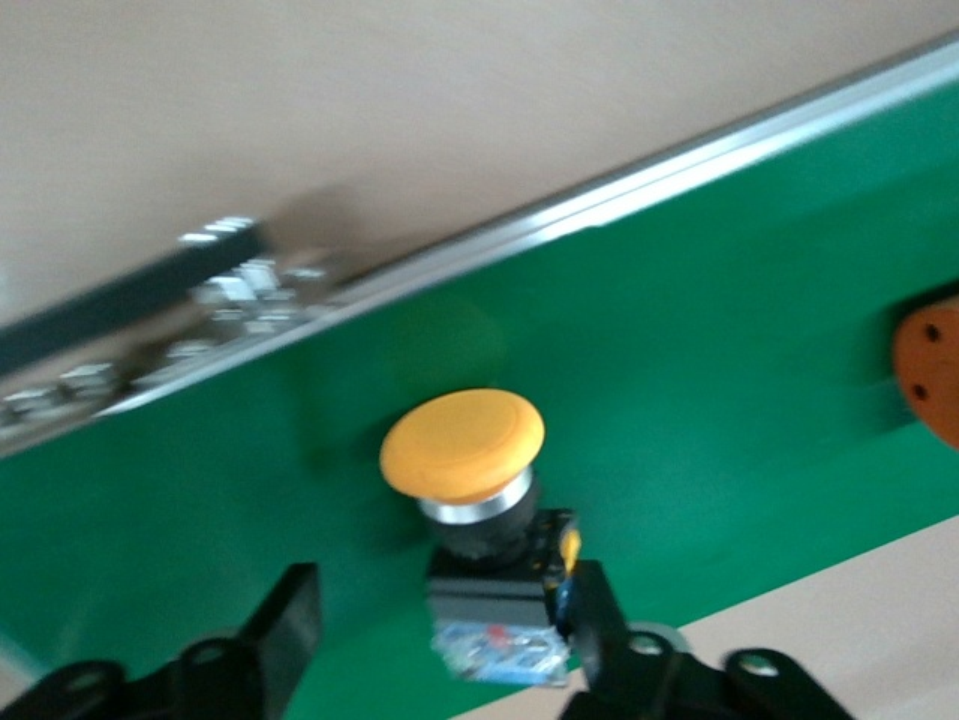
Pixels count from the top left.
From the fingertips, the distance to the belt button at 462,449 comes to 5cm.
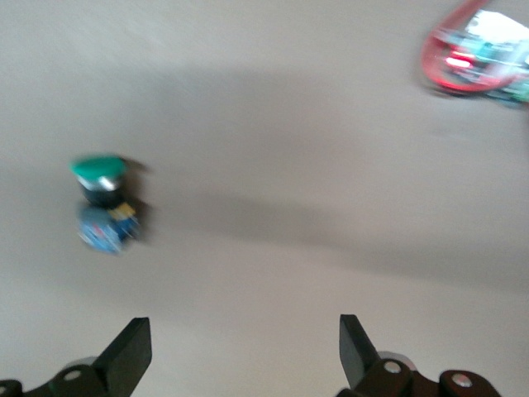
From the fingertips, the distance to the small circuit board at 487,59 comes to 20cm.
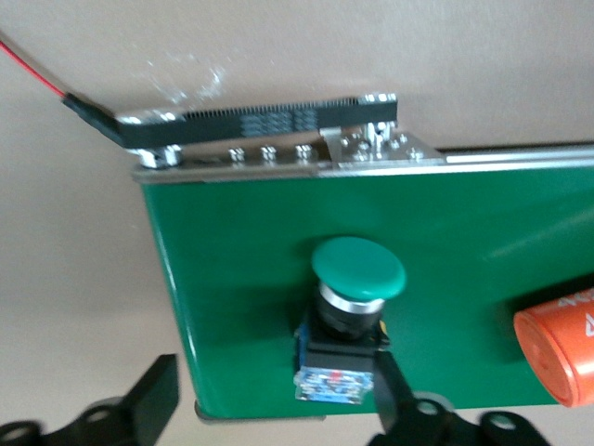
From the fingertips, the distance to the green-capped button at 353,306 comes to 5cm.
